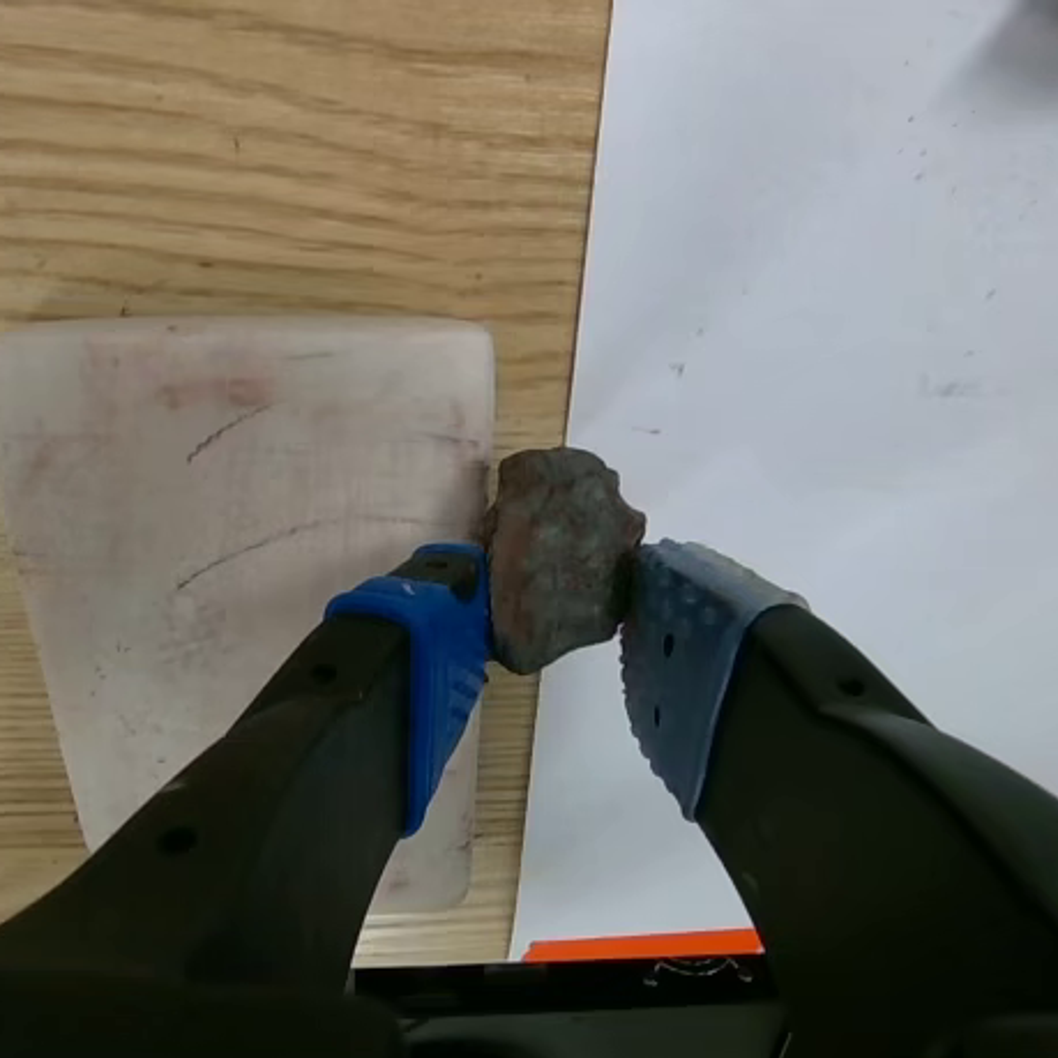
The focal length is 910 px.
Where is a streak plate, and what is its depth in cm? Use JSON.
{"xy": [243, 533], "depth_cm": 11.4}
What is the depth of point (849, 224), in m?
0.11
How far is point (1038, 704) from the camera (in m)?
0.16
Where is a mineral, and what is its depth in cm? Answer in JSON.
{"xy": [558, 554], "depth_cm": 12.6}
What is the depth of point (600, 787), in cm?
15.7
